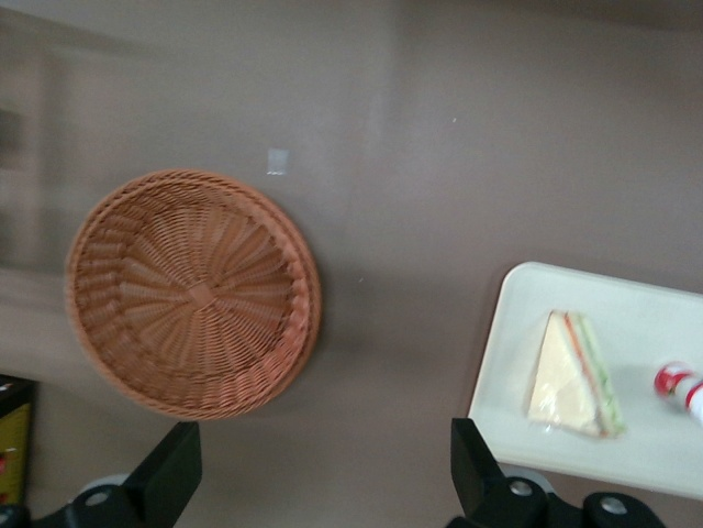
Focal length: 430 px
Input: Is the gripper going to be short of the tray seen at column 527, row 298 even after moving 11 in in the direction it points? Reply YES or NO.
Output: YES.
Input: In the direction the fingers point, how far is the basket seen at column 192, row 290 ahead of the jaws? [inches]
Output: 14.3 in.
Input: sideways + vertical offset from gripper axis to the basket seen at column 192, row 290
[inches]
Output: 7.3 in left, then 1.3 in down.
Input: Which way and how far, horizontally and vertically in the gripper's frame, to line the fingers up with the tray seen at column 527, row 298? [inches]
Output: 9.1 in right, then 1.8 in down.
